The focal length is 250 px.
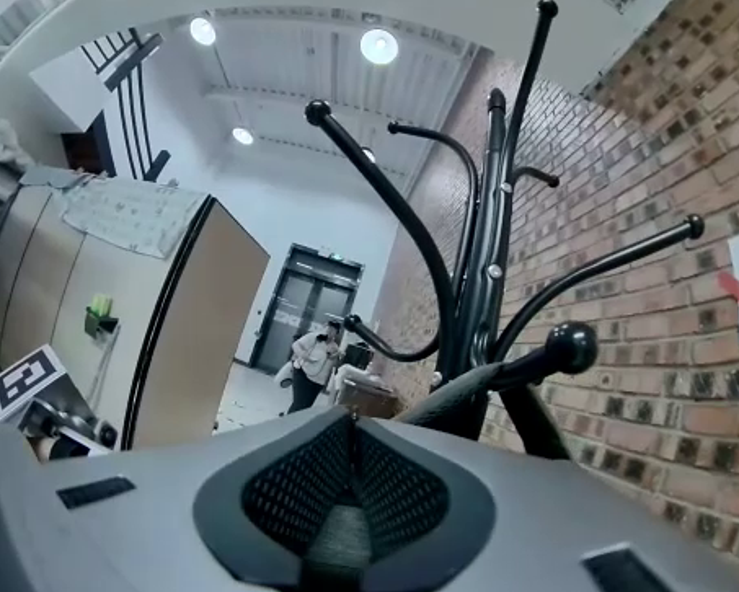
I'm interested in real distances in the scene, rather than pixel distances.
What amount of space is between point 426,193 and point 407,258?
1070 mm

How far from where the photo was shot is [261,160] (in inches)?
213.40

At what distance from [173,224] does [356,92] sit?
183.30 inches

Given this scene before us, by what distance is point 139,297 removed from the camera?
937 millimetres

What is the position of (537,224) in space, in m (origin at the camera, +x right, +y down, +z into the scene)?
(0.689, -0.289, 0.883)

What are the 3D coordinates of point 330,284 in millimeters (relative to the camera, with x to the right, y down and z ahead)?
(-875, -254, 5443)

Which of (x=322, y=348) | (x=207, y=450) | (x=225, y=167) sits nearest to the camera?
(x=207, y=450)

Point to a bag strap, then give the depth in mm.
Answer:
(485, 379), 131 mm

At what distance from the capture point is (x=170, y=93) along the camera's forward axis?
3.120m

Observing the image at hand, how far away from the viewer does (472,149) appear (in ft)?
6.347

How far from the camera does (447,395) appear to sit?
0.133 metres

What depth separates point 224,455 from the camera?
6.3cm

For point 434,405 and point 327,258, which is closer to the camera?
point 434,405

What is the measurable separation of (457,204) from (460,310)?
2.053 m

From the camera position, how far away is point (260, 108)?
449.9cm

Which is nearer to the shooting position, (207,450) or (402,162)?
(207,450)

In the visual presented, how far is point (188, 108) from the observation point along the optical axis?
371.4cm

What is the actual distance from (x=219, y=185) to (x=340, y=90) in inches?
142.90

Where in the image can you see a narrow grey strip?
(340, 538)
